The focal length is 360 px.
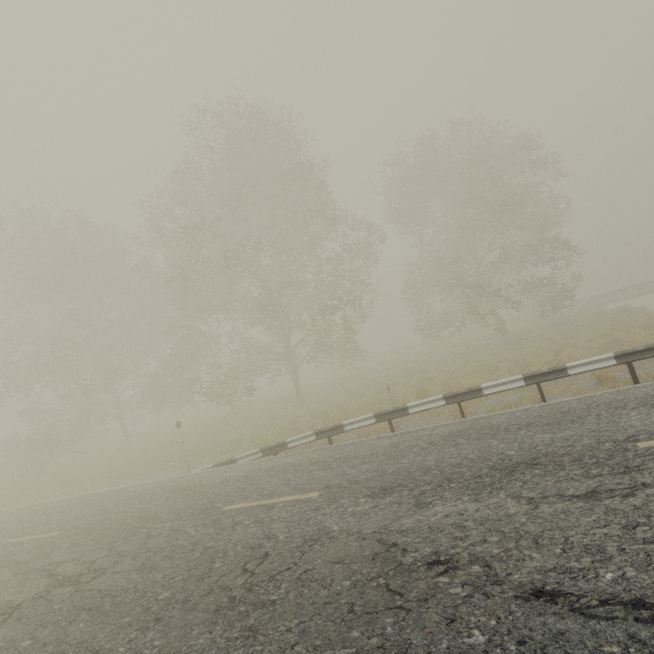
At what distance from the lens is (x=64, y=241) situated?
23.4 meters

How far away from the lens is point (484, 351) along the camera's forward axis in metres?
22.0

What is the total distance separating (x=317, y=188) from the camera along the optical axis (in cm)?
1904

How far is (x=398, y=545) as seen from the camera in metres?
4.53

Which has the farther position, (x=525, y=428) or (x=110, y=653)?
(x=525, y=428)

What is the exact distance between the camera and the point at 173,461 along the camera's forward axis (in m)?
16.5

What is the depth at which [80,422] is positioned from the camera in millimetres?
23260

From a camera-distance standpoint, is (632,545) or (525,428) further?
(525,428)

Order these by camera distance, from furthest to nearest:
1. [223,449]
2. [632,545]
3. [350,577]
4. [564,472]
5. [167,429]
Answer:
[167,429] → [223,449] → [564,472] → [350,577] → [632,545]

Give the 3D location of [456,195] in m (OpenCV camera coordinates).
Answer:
(9.24, -9.34, 25.02)

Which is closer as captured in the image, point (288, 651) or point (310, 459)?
point (288, 651)

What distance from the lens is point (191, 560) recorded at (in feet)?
18.9

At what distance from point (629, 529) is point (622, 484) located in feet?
2.98

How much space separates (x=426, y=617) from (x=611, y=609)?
1.51 metres

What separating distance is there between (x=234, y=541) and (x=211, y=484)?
4.21 metres

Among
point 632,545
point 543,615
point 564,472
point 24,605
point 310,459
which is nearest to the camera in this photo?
point 543,615

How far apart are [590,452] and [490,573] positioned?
2947mm

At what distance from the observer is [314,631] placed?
362cm

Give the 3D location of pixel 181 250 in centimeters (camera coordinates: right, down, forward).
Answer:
(-716, -379, 1748)

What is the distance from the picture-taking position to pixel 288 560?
4952 mm

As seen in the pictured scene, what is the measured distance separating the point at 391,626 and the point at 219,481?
24.8ft

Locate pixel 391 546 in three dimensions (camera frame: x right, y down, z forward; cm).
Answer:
(81, 278, 455)

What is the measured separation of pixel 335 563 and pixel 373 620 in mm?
1094
